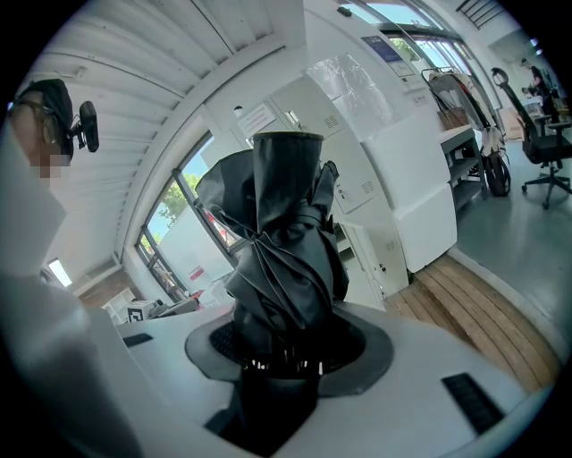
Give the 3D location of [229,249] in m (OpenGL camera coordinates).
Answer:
(-0.874, -0.276, -1.902)

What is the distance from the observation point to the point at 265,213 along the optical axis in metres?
0.09

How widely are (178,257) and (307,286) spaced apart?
2.98 metres

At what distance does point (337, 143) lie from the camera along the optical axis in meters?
0.71

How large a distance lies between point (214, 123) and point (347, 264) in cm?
197.1

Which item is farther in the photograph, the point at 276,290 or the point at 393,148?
the point at 393,148

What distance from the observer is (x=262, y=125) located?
732 millimetres

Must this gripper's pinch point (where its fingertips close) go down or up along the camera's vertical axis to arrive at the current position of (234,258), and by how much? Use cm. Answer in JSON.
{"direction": "down", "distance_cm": 36.4}

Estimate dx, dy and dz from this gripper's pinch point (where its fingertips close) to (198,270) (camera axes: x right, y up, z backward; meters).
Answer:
(-1.136, -0.460, -1.403)

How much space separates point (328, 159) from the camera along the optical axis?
0.75 meters

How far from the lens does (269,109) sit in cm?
69.2

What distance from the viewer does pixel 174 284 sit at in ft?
7.87

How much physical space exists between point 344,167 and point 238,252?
1755mm

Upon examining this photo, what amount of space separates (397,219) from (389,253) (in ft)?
0.91

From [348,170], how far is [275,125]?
536mm

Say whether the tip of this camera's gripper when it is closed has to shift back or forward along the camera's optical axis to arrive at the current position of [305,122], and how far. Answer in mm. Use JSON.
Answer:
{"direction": "forward", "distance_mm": 592}

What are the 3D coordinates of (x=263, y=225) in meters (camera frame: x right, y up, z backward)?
(-0.017, 0.003, -0.089)

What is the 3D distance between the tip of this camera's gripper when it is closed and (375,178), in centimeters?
93.5

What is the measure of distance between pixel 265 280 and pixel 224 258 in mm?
2124

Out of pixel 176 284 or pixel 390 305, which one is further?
pixel 176 284

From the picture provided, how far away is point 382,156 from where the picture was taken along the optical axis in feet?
2.21

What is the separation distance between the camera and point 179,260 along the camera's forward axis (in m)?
2.16

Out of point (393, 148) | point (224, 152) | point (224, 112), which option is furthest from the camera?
point (224, 112)

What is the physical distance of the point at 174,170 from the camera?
1630 millimetres

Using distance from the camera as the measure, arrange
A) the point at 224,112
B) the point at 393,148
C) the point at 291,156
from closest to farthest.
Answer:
the point at 291,156
the point at 393,148
the point at 224,112

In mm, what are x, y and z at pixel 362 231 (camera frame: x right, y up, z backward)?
(370, -3, -621)
